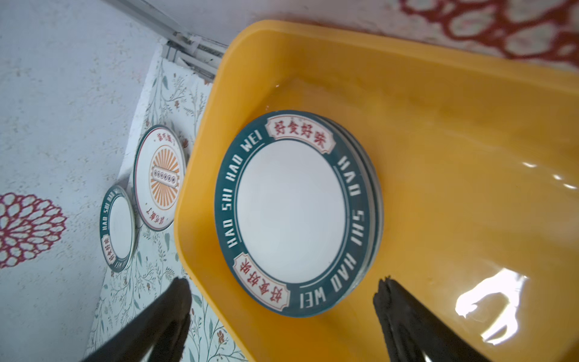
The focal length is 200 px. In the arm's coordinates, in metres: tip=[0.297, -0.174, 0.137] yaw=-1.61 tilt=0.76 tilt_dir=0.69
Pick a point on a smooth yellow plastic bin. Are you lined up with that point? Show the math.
Smooth yellow plastic bin: at (439, 141)
Spot straight below the gripper: (338, 249)
Error right in the picture ≈ 0.072 m
Error up in the picture ≈ 0.081 m
Picture right, in the arm's axes = (cos(yaw), sin(yaw)) = (cos(-1.61), sin(-1.61)) = (-0.039, -0.999)
Picture up, in the arm's axes = (-sin(yaw), cos(yaw)) = (0.999, -0.039)
Move = error right × picture right + error up × picture up = 0.072 × (-0.039, -0.999) + 0.081 × (0.999, -0.039) = (0.078, -0.075) m
Target = tip + move = (0.297, -0.174) + (0.078, -0.075) = (0.375, -0.249) m
Distance to move = √(0.078² + (-0.075)²) = 0.108 m
Lined up (within 0.02 m)? 0.108 ≥ 0.02, so no
